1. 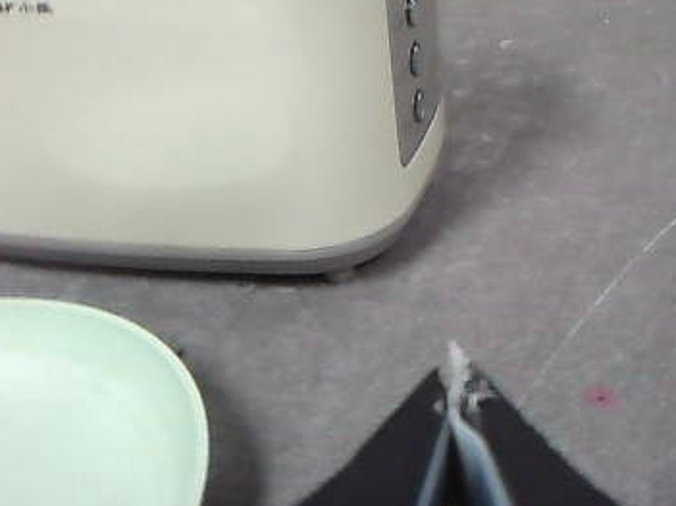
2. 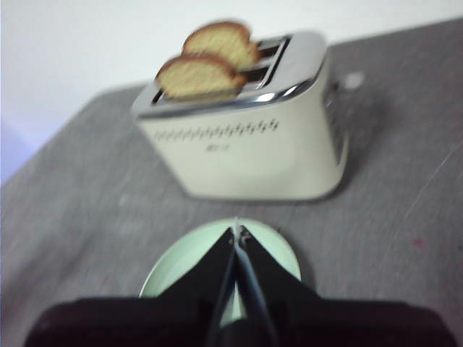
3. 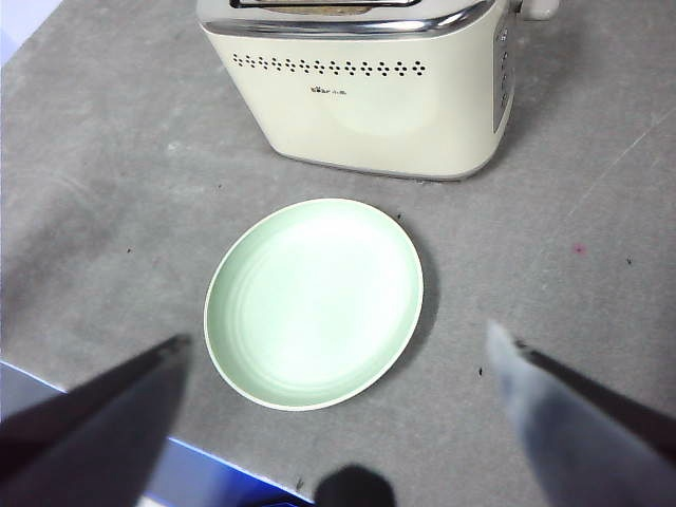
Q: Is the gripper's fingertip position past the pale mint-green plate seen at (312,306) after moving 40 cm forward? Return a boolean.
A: True
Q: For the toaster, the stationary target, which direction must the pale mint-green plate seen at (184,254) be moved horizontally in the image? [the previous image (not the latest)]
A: Right
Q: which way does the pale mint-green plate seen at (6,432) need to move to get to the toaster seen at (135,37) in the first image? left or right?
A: Right
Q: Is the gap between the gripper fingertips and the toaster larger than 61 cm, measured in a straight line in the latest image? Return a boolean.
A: False
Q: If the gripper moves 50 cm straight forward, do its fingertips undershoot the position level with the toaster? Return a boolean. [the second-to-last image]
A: False
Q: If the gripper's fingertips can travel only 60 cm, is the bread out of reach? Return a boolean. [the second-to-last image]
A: False
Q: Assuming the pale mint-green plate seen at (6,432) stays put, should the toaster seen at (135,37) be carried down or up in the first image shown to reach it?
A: Down
